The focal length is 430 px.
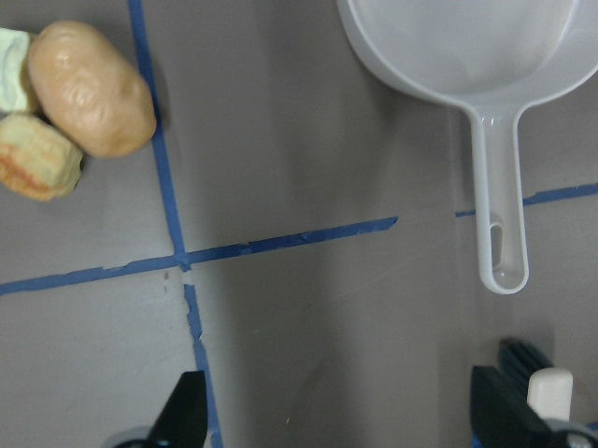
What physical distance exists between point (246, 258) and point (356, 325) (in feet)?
0.377

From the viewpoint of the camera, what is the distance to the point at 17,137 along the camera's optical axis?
0.288 metres

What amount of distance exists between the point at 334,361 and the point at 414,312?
85 millimetres

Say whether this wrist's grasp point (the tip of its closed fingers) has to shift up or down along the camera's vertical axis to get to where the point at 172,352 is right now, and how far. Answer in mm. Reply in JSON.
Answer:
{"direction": "down", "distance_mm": 50}

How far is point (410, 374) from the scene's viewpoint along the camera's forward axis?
0.398 m

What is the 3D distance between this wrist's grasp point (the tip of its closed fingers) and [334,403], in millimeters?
255

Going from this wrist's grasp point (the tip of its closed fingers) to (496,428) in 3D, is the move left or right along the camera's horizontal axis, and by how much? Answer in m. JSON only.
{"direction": "right", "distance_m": 0.045}

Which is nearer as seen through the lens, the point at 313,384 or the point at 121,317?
the point at 121,317

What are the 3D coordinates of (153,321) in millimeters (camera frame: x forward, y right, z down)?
(362, -124, 80)

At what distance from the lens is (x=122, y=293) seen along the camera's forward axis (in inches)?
14.01

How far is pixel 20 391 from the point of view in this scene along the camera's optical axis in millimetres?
358

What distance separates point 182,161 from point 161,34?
9.7 cm

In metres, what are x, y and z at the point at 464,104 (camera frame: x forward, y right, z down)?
(0.296, 0.112, -0.083)

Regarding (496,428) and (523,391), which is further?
(523,391)

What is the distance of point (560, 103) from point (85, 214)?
1.345 feet

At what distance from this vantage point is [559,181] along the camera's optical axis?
38.7 cm

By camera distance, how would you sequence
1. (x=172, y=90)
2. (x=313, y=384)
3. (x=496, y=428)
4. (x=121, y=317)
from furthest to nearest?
1. (x=313, y=384)
2. (x=121, y=317)
3. (x=172, y=90)
4. (x=496, y=428)

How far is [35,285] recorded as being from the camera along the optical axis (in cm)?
34.7

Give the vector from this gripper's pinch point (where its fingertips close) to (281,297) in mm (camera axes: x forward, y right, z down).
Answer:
(212, -29, 4)

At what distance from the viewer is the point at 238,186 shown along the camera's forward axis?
35.3 centimetres

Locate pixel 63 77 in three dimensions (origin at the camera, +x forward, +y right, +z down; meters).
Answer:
(0.273, -0.150, -0.094)

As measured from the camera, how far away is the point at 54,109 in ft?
0.924

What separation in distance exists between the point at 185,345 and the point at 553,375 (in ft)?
1.012

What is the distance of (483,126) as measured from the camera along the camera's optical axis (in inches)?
12.28

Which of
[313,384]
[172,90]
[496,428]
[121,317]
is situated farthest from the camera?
[313,384]

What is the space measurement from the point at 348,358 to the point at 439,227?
14.2 cm

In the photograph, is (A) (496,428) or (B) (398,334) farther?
(B) (398,334)
